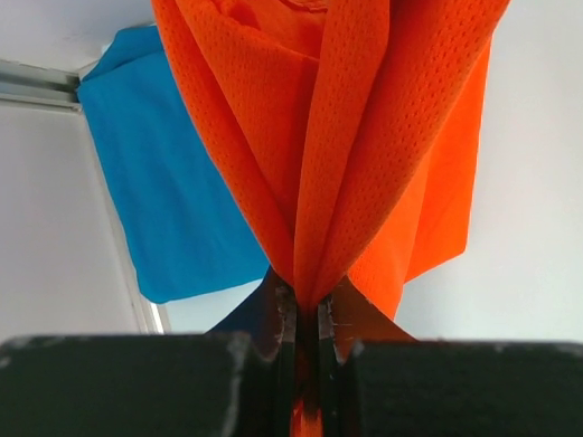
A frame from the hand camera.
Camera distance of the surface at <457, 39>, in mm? 81 millimeters.
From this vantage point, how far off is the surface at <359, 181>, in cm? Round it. 9 centimeters.
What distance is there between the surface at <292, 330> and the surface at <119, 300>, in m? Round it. 0.43 meters.
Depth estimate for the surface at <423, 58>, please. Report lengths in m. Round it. 0.08 meters.
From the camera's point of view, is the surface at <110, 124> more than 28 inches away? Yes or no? No.
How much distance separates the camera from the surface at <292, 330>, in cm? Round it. 8 centimeters.
